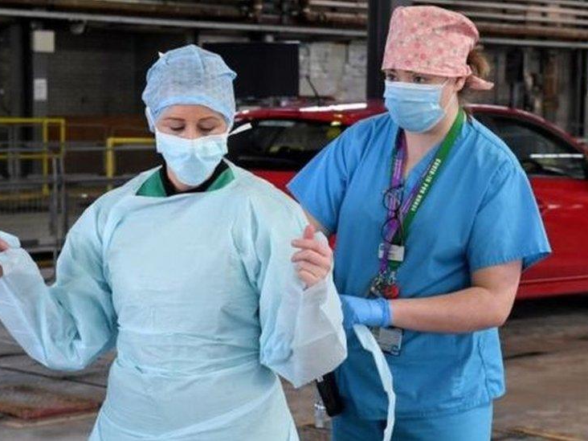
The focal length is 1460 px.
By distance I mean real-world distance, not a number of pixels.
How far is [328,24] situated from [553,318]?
513 inches

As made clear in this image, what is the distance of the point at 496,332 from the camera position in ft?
13.0

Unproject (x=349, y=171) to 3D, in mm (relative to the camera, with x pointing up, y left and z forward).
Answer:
(134, -150, 3987)

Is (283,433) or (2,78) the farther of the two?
(2,78)

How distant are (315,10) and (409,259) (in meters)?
20.7

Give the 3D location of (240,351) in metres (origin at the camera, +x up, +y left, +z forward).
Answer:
(-0.29, 0.12, 3.29)

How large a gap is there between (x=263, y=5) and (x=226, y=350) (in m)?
21.1

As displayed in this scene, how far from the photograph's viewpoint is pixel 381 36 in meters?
12.6

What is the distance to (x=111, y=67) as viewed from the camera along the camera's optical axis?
26.4 metres

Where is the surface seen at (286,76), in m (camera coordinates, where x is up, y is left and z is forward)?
(1.50, 0.08, 15.23)

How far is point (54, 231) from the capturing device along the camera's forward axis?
14356 mm

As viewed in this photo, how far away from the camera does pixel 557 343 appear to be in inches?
432

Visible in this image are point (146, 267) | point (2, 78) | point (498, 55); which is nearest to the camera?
point (146, 267)

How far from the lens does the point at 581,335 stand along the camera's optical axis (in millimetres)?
11340

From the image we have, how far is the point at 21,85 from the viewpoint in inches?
920

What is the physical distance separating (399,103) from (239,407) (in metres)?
0.96

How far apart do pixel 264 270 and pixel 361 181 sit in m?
0.76

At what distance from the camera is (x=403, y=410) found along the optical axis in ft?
12.5

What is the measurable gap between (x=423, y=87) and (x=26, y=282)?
3.78 ft

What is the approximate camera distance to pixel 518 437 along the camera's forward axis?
25.4 ft

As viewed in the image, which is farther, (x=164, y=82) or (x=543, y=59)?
(x=543, y=59)

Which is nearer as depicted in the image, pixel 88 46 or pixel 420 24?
pixel 420 24

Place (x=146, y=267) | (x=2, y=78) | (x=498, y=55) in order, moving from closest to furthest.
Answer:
(x=146, y=267) < (x=2, y=78) < (x=498, y=55)
